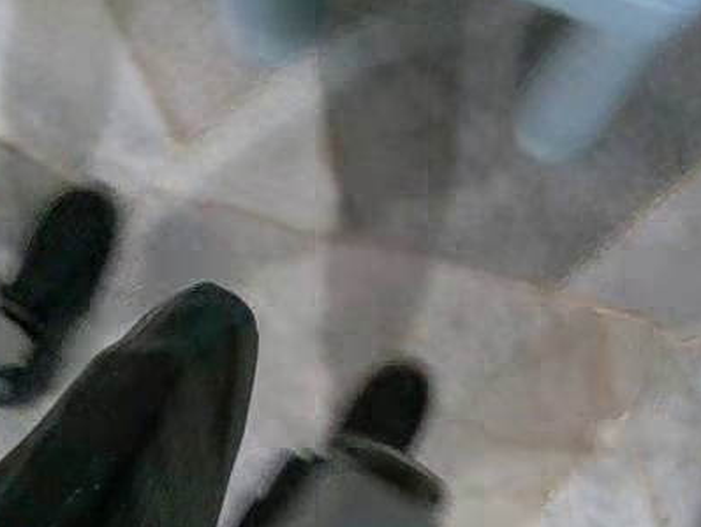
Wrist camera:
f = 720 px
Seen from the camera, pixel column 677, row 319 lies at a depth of 652 millimetres.
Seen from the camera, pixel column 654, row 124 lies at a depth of 656 millimetres.
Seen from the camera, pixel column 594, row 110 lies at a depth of 529 millimetres.
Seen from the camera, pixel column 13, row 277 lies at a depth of 617 millimetres.
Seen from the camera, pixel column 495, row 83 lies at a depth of 658 millimetres.
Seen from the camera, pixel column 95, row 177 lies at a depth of 671 millimetres.
